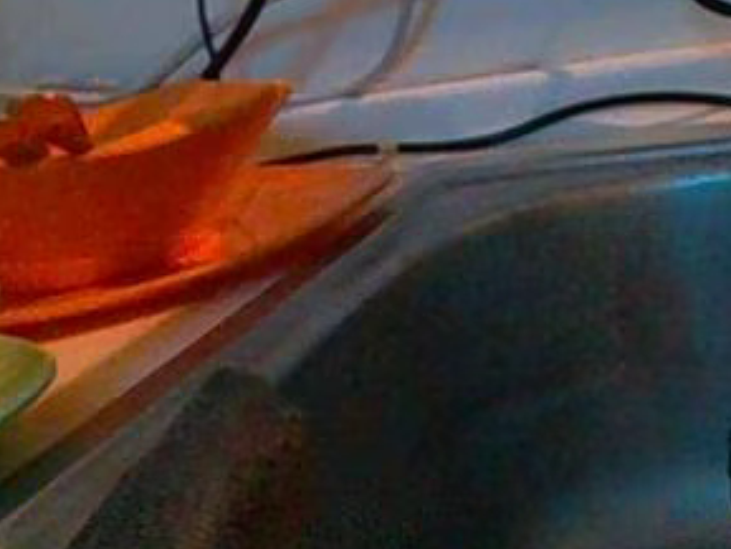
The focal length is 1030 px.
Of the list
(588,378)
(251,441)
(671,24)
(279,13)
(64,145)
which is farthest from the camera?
(279,13)

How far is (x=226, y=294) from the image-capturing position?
0.378 m

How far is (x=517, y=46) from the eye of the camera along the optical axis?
0.538 meters

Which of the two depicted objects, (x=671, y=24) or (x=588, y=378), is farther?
(x=671, y=24)

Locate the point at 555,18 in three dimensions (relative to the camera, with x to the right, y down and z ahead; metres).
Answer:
(0.100, -0.133, 0.526)

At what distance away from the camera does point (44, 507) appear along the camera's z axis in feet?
0.748

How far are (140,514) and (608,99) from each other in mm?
474

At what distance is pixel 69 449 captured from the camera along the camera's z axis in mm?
260

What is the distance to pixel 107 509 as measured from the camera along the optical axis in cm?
7.9

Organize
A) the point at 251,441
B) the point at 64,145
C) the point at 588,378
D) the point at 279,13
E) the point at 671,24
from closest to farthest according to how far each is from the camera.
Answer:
the point at 251,441 < the point at 64,145 < the point at 588,378 < the point at 671,24 < the point at 279,13

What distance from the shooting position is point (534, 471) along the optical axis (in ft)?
1.401

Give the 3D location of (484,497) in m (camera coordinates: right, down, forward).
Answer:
(0.049, 0.091, 0.403)

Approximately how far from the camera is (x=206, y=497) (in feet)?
0.257

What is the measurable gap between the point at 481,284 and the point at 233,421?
1.085 feet

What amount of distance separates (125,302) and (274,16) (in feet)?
0.848

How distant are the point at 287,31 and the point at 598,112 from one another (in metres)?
0.184

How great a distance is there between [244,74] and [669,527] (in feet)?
1.147

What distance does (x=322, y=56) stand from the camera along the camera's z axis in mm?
581

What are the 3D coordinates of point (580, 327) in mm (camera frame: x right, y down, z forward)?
(95, 23, 434)

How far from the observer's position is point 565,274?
1.416 ft

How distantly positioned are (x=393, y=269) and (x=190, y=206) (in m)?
0.086

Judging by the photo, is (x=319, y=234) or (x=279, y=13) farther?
(x=279, y=13)

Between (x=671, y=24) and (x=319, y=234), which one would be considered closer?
(x=319, y=234)
